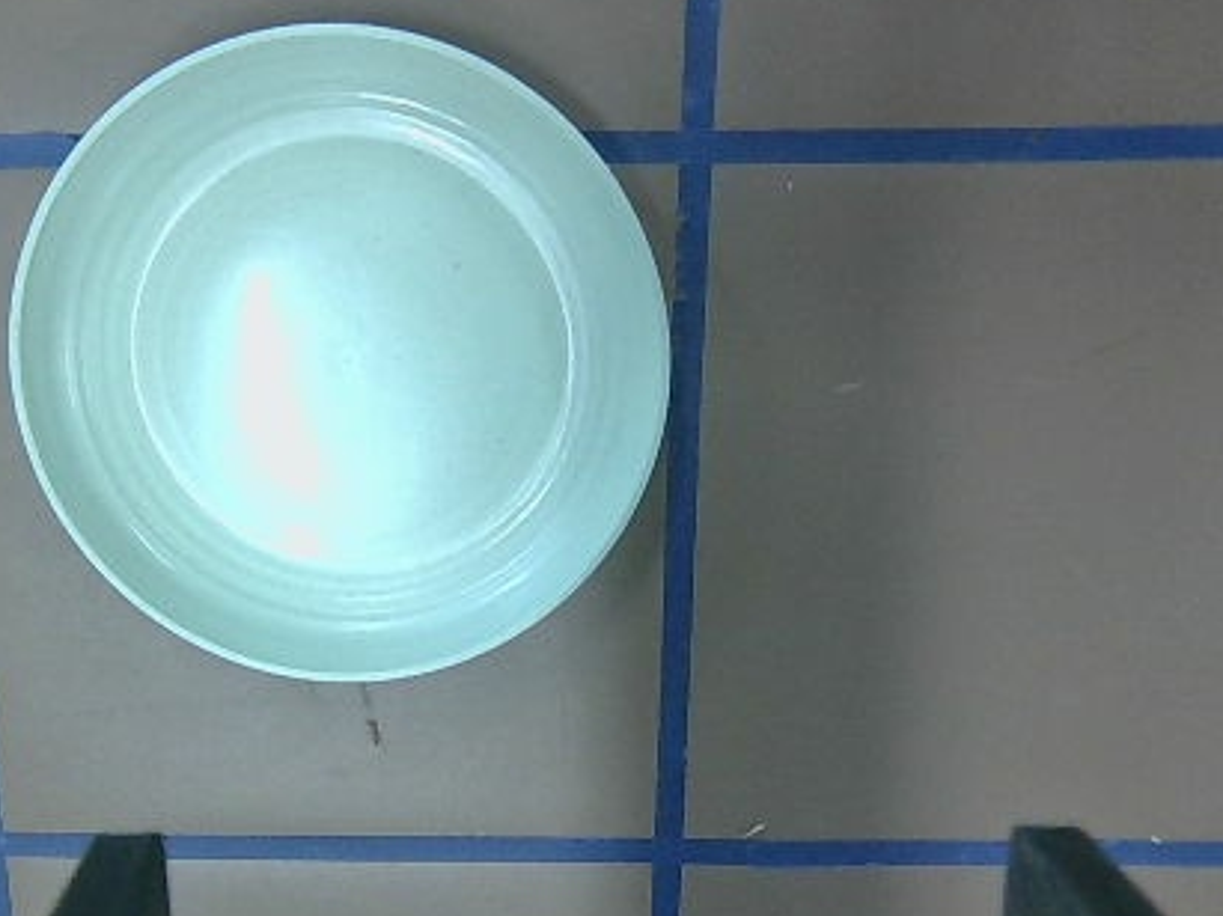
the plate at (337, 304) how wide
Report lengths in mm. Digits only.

197

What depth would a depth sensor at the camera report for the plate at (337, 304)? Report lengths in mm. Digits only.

431

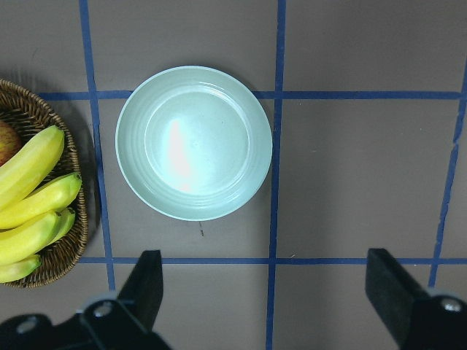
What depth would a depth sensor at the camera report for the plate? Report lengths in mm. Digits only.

448

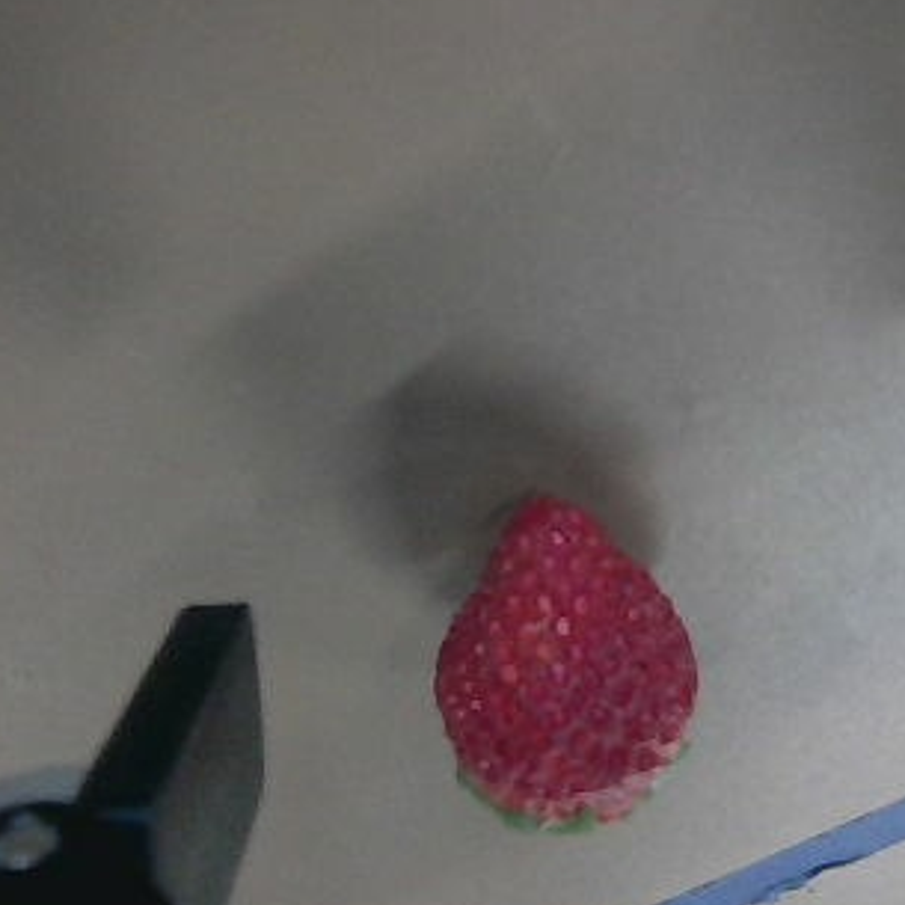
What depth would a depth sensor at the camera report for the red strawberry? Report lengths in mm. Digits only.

156

